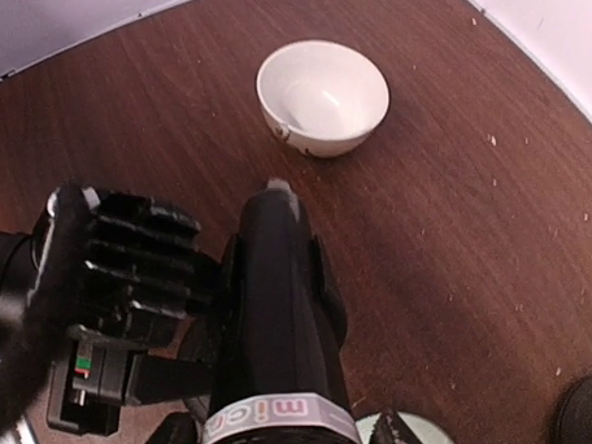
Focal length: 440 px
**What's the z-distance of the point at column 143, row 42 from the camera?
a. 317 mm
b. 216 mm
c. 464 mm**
c

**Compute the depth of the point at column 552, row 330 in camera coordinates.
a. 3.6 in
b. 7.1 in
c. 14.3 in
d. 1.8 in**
c

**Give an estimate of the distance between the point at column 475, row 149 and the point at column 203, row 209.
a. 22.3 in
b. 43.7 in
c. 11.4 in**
c

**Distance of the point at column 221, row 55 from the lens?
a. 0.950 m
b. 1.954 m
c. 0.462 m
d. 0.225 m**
c

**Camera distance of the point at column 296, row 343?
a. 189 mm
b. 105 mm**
b

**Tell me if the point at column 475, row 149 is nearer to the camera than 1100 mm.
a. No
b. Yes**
b

